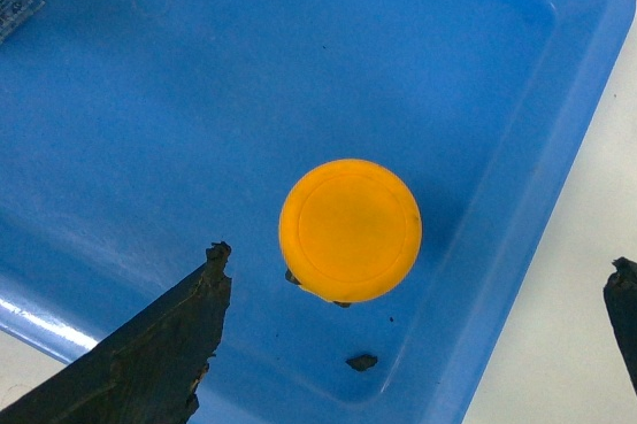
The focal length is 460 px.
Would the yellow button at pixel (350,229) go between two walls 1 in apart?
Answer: No
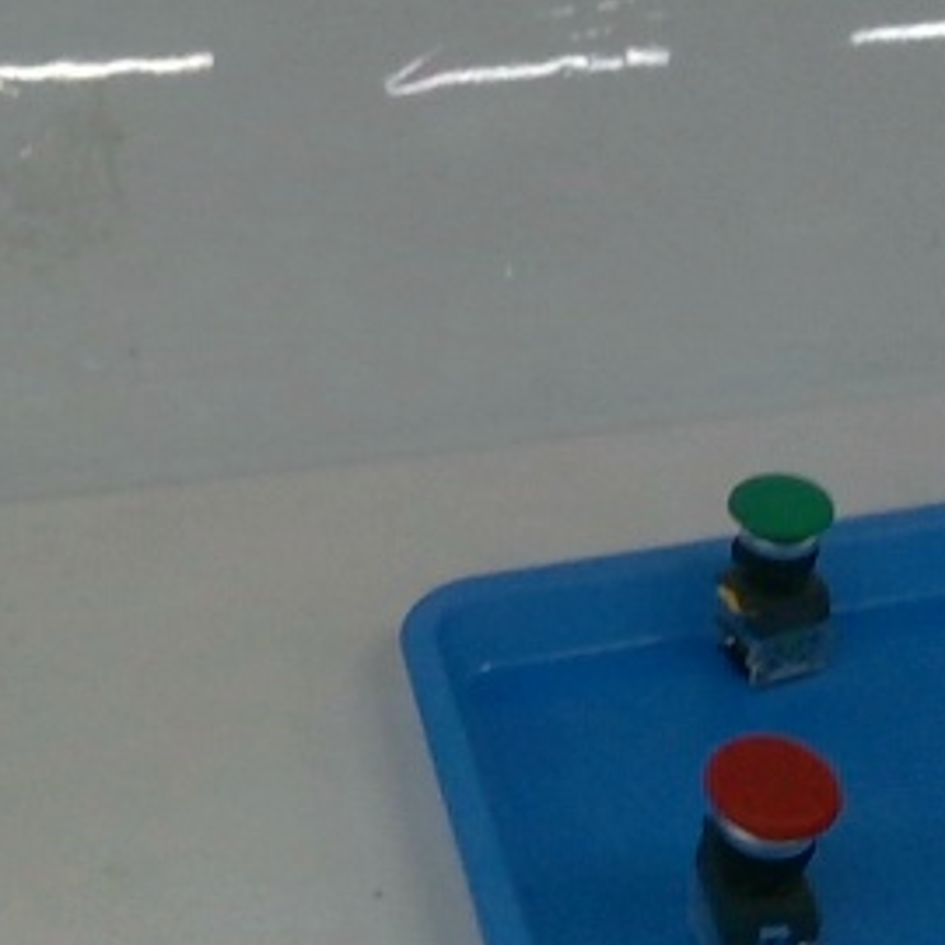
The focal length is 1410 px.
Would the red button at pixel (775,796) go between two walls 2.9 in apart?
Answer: Yes
